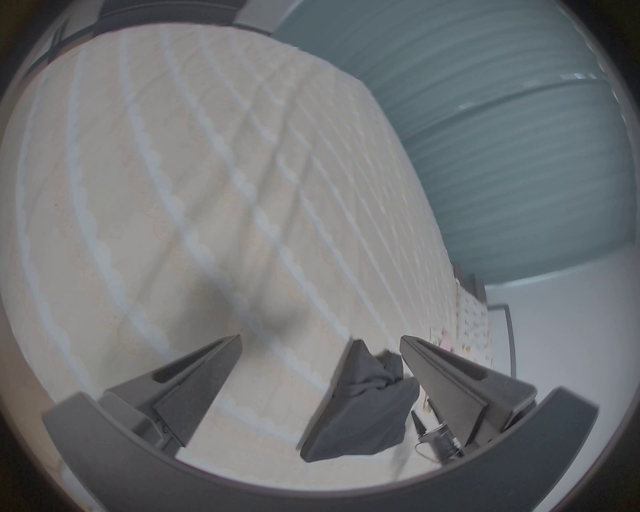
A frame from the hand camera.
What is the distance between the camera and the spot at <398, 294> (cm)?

38.0 centimetres.

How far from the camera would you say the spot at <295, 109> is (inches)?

10.5 inches.

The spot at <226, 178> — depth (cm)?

16.4 centimetres.

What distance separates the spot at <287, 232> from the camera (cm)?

20.7 centimetres.

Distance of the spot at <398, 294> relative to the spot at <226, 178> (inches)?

15.7 inches.

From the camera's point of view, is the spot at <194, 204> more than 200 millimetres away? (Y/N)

N.

